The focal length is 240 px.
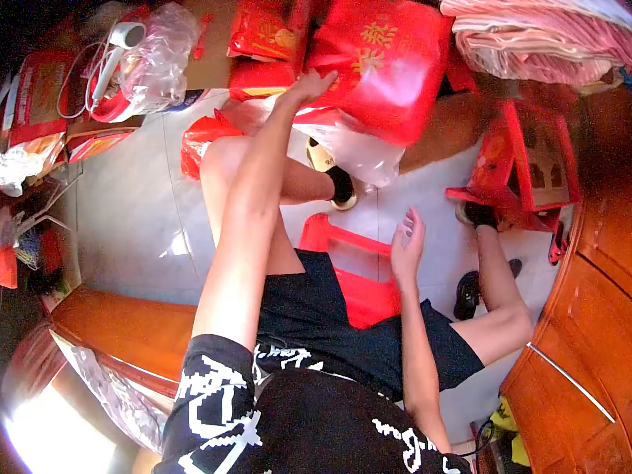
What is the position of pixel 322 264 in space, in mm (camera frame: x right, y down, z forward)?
(14, 59, 520)

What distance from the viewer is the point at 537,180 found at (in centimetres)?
46.6

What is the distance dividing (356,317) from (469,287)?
61.7cm

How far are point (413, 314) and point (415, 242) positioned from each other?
6.07 inches

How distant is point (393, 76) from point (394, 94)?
45 mm

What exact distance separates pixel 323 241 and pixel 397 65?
1.702ft

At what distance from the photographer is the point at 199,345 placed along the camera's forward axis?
0.566ft

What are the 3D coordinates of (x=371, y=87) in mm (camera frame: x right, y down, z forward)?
(103, -303, 417)

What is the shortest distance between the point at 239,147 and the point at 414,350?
462 millimetres

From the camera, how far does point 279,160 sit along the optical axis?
0.298 metres

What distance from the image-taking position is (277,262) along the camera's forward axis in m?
0.427

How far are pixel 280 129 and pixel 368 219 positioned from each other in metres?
0.591

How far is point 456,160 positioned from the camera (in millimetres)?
742

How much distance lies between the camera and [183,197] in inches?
36.15

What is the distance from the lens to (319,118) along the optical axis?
52.6 cm

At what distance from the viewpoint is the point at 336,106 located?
455 millimetres

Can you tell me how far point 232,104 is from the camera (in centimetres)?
71.5

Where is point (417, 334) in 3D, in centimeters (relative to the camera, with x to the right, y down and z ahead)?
(19.7, 19.3, 42.5)
